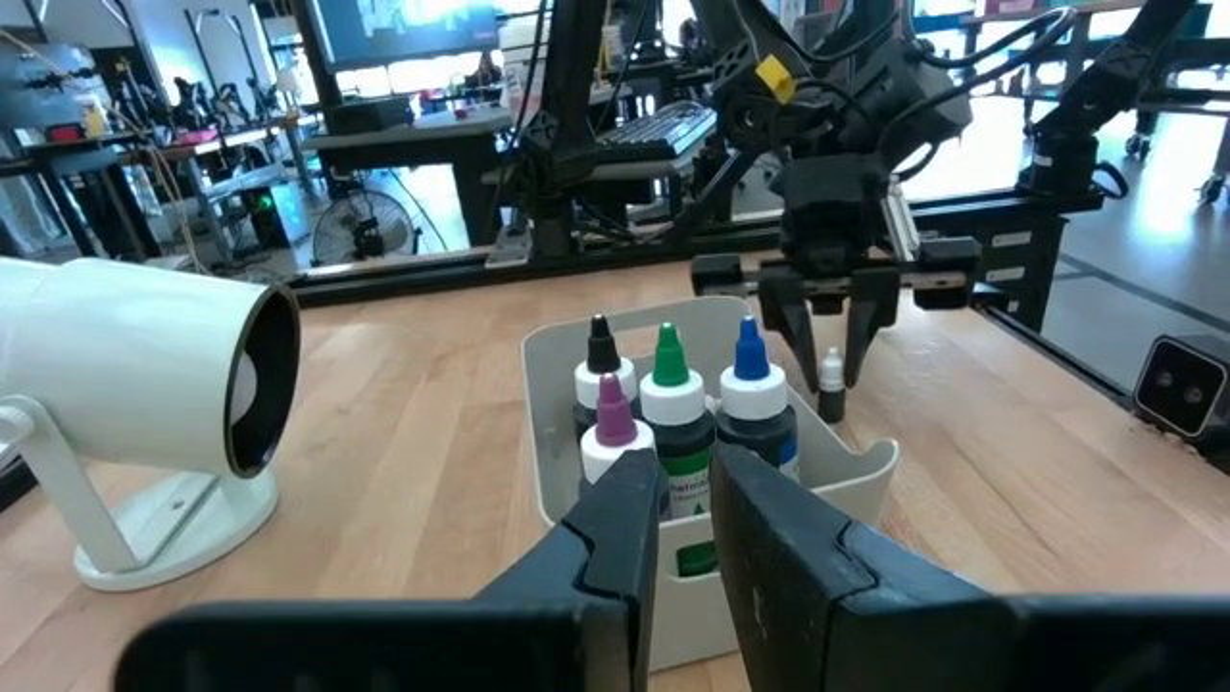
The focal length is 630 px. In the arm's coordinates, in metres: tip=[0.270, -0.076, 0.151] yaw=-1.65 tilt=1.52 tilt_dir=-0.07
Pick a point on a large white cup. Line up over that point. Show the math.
Large white cup: at (133, 366)
Spot straight below the gripper: below the picture
Gap right in the picture ≈ -0.241 m
Gap up in the picture ≈ 0.167 m
Picture right, in the arm's axes = (cos(yaw), sin(yaw)) = (cos(-1.65), sin(-1.65)) = (-0.079, -0.997)
Picture up, in the arm's axes = (-sin(yaw), cos(yaw)) = (0.997, -0.079)
Move = gap right · picture right + gap up · picture up = -0.241 · (-0.079, -0.997) + 0.167 · (0.997, -0.079) = (0.186, 0.227) m
New position = tip + move = (0.270, -0.076) + (0.186, 0.227) = (0.456, 0.151) m
Distance to move = √(0.186² + 0.227²) = 0.293 m
Lined up to begin with (within 0.02 m)? 0.293 ≥ 0.02, so no
